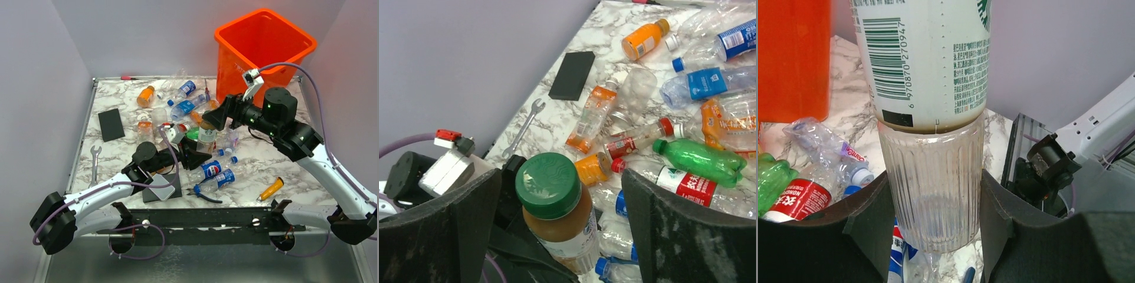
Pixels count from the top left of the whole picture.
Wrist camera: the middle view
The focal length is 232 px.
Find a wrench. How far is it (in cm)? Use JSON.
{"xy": [525, 127], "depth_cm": 73.6}
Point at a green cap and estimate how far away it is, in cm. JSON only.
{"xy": [549, 184], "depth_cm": 14.3}
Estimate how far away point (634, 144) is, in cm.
48.2
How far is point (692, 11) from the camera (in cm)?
59.8
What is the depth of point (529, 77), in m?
0.806
